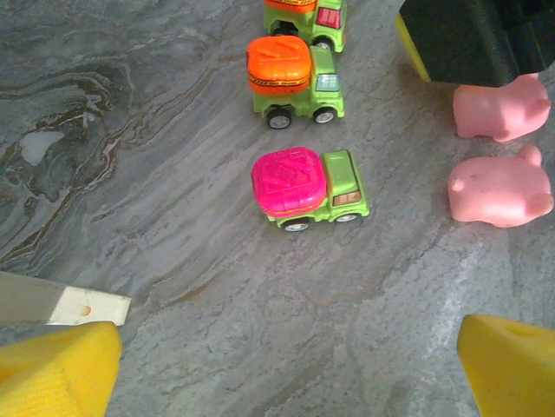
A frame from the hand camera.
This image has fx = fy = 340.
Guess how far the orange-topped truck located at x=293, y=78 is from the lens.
Maybe 152 millimetres.
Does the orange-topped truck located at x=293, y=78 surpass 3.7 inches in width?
no
